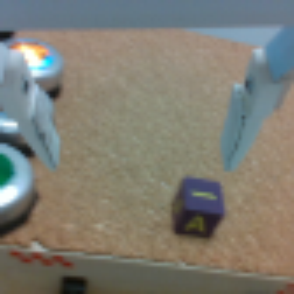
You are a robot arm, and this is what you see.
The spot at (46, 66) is 4 cm above the table.
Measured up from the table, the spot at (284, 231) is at 0 cm.
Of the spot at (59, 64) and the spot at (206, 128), the spot at (59, 64) is higher.
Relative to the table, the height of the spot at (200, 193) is 3 cm.
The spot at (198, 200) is 3 cm above the table.
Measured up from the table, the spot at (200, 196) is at 3 cm.
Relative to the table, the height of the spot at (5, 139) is 3 cm.
